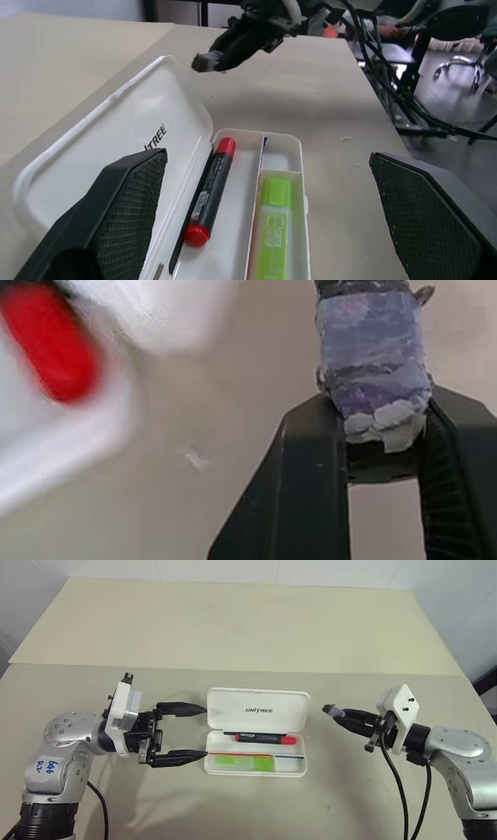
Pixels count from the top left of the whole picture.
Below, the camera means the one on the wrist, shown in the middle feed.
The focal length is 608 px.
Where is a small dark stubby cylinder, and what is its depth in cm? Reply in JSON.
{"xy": [373, 343], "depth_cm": 8.9}
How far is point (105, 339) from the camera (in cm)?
16.0
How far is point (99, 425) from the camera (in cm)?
14.4
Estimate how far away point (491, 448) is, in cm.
7.4
